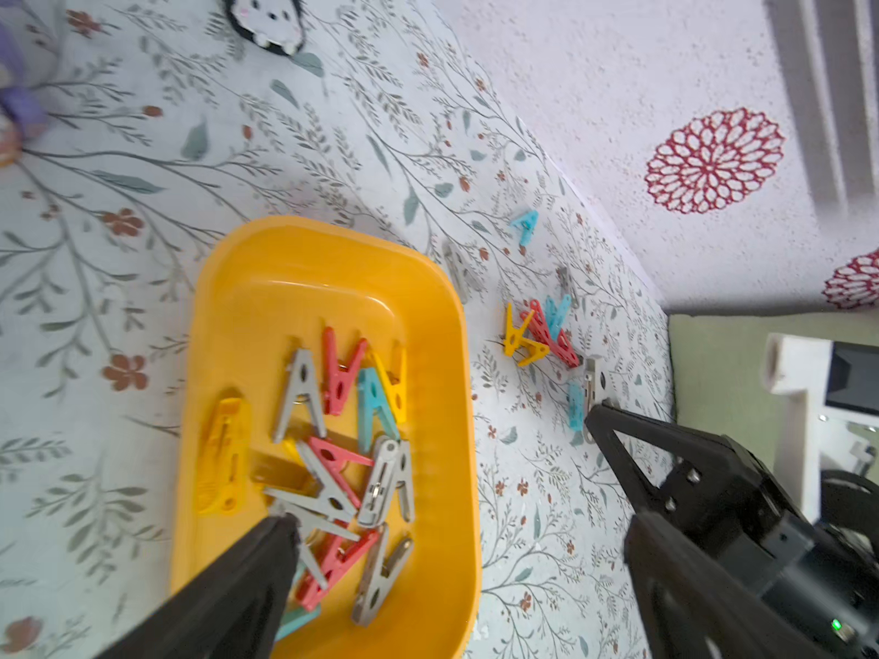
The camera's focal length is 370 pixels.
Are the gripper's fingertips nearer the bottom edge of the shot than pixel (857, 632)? No.
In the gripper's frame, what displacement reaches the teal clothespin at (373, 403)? 0.069 meters left, 0.079 meters down, 0.152 meters forward.
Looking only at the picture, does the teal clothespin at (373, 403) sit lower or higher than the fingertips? Higher.
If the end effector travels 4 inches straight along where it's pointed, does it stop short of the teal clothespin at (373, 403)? Yes.
